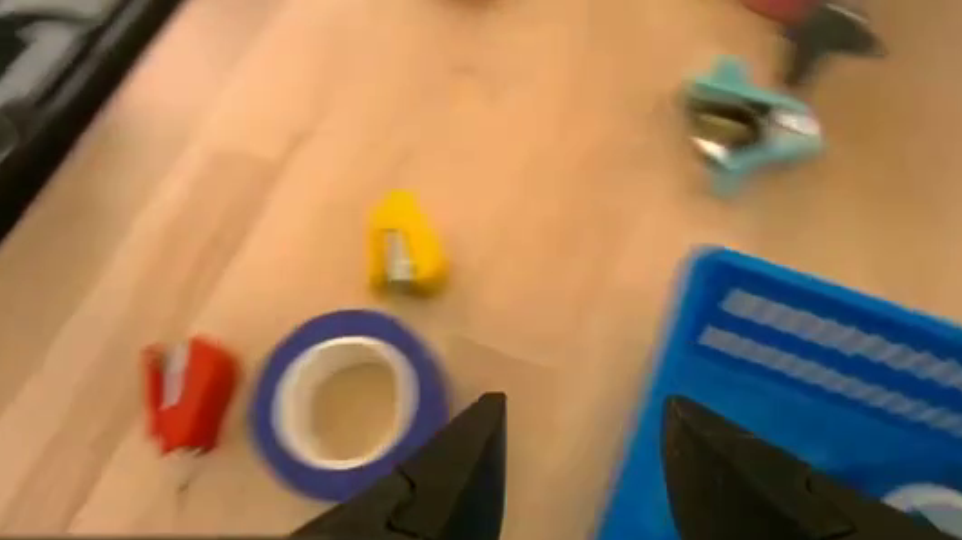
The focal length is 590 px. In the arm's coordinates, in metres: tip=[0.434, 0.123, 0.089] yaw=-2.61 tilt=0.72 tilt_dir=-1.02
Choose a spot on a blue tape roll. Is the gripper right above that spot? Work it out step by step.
Blue tape roll: at (328, 482)
Where the gripper would land: (568, 480)
Error right in the image: about -0.074 m
Error up in the image: about -0.004 m
Image right, in the arm's axes = (cos(yaw), sin(yaw)) = (cos(-2.61), sin(-2.61)) = (-0.862, -0.507)
Image up, in the arm's axes = (-sin(yaw), cos(yaw)) = (0.507, -0.862)
Move = error right * image right + error up * image up = -0.074 * (-0.862, -0.507) + (-0.004) * (0.507, -0.862) = (0.062, 0.041) m
Goal = tip + move = (0.434, 0.123) + (0.062, 0.041) = (0.496, 0.164) m
Length of the move = sqrt(0.062^2 + 0.041^2) = 0.074 m
Lined up (within 0.02 m)? 0.074 >= 0.02, so no
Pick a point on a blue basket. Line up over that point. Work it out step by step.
Blue basket: at (908, 403)
Where the gripper would land: (568, 480)
Error right in the image: about 0.110 m
Error up in the image: about 0.023 m
Image right, in the arm's axes = (cos(yaw), sin(yaw)) = (cos(-2.61), sin(-2.61)) = (-0.862, -0.507)
Image up, in the arm's axes = (-sin(yaw), cos(yaw)) = (0.507, -0.862)
Move = error right * image right + error up * image up = 0.110 * (-0.862, -0.507) + 0.023 * (0.507, -0.862) = (-0.083, -0.076) m
Goal = tip + move = (0.434, 0.123) + (-0.083, -0.076) = (0.351, 0.047) m
Length of the move = sqrt((-0.083)^2 + (-0.076)^2) = 0.113 m
Lined up before moving (within 0.02 m)? 0.113 >= 0.02, so no
